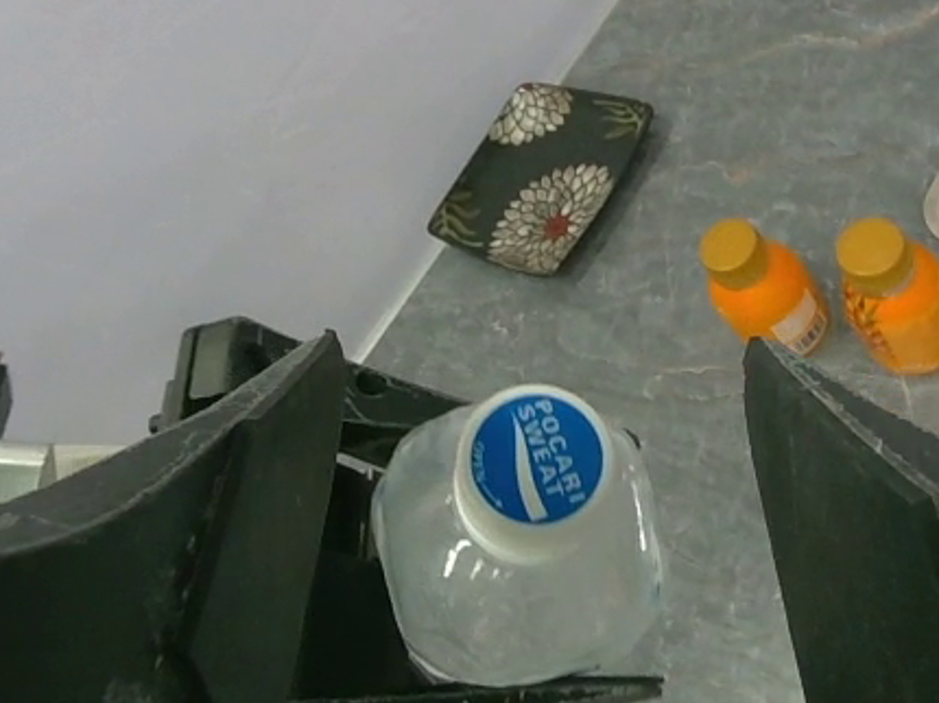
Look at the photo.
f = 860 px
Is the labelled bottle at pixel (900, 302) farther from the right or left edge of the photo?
left
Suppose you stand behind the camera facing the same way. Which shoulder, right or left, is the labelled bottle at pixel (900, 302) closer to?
right
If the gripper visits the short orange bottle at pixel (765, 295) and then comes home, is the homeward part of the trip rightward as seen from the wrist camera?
no
